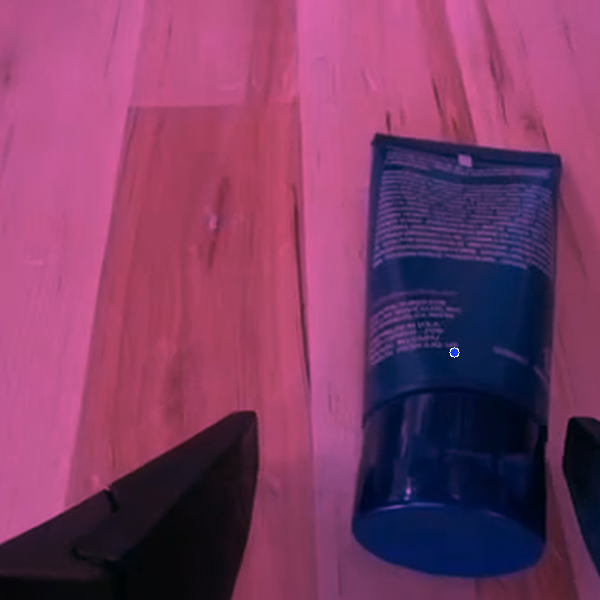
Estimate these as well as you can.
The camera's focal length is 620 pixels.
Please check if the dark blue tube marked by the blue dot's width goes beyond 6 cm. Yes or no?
No.
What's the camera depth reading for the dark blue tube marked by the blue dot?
9.8 cm.
